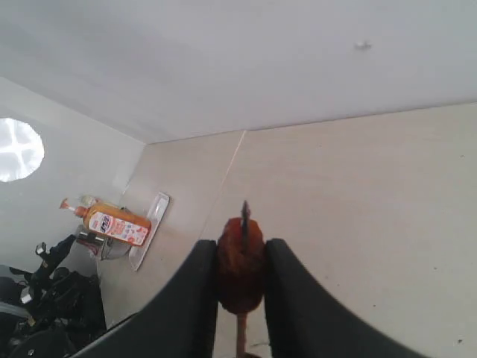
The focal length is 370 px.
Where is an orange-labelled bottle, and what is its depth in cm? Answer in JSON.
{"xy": [103, 219], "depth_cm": 119.1}
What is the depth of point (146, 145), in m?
2.125
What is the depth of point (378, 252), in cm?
40.5
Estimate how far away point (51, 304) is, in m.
1.387
